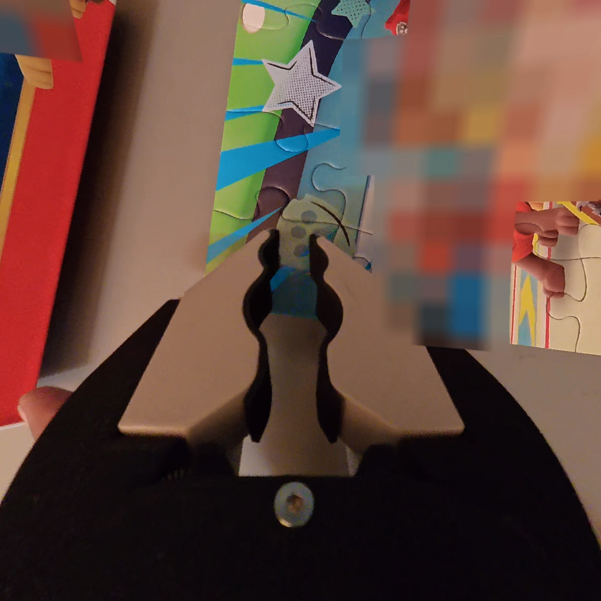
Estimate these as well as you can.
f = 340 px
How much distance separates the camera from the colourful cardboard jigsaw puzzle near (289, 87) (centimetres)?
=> 15.1 centimetres
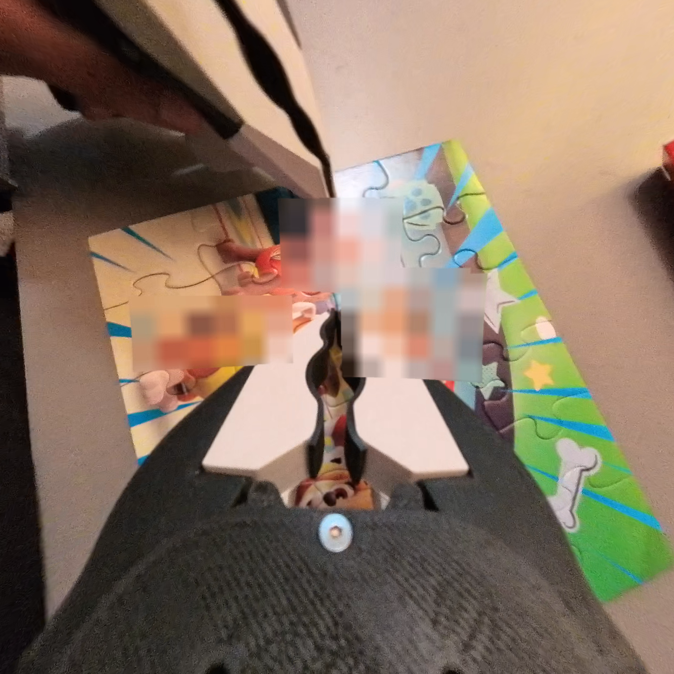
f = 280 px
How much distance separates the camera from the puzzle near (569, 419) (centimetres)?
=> 15.4 centimetres
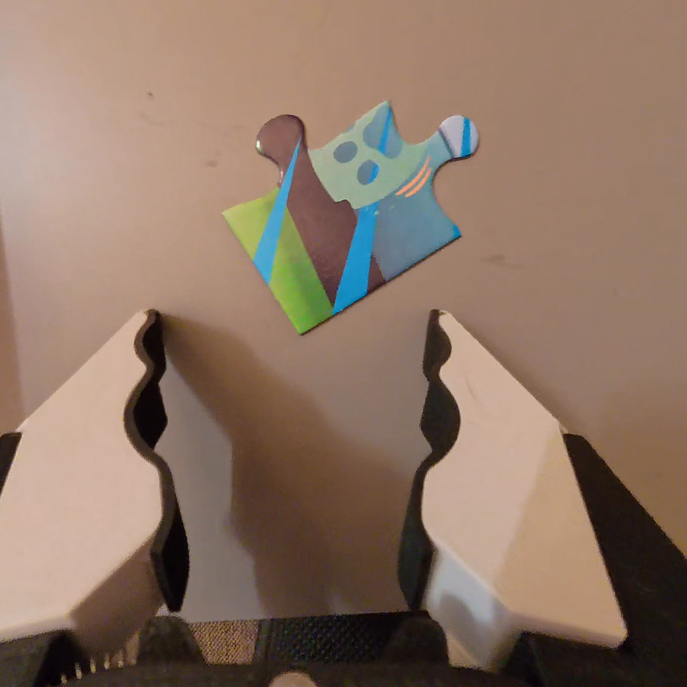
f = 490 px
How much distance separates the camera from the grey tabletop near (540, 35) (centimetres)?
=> 15.0 centimetres
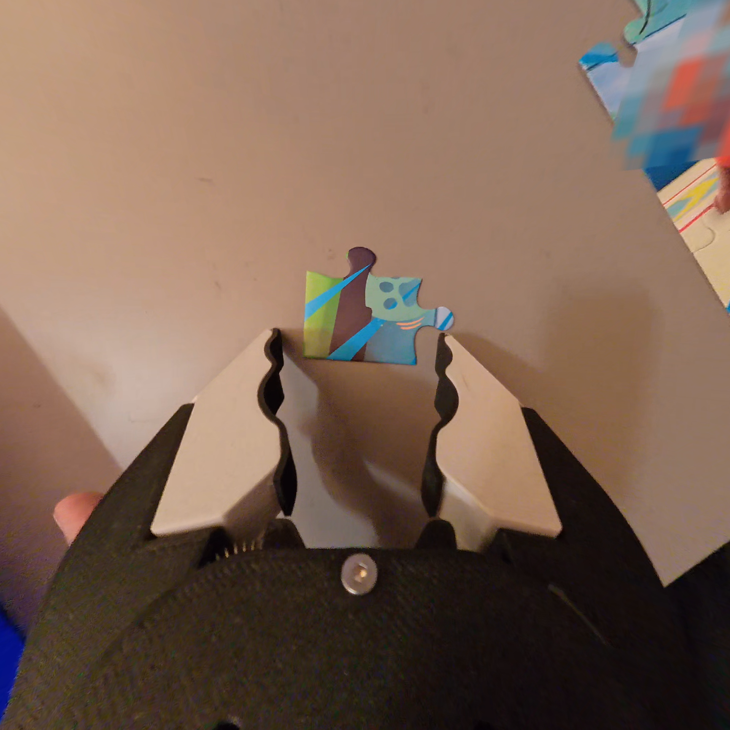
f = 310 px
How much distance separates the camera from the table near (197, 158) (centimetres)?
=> 14.7 centimetres
